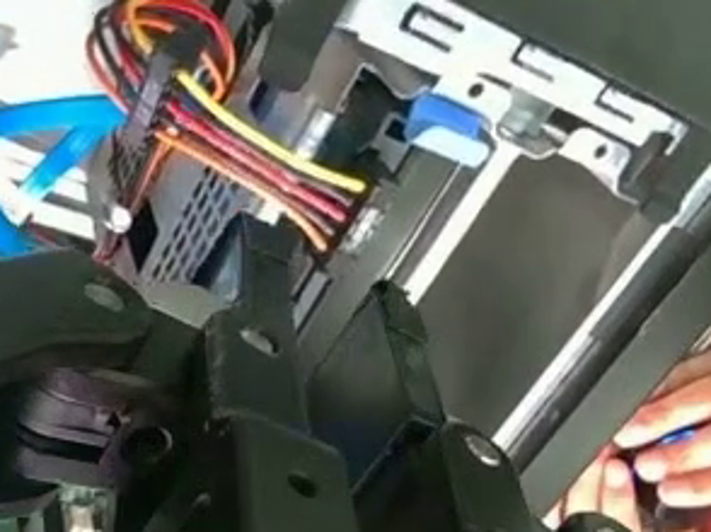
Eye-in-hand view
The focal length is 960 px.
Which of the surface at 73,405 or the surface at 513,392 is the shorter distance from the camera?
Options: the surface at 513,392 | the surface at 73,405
the surface at 73,405
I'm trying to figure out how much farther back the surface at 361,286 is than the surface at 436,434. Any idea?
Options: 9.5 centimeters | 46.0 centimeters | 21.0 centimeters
9.5 centimeters
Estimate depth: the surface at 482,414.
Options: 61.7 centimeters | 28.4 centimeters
28.4 centimeters
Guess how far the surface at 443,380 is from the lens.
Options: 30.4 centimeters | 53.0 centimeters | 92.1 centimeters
30.4 centimeters
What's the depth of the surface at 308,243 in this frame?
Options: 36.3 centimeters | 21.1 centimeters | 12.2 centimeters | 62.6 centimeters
21.1 centimeters
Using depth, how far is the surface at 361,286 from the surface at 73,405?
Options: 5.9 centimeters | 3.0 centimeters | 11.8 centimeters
11.8 centimeters
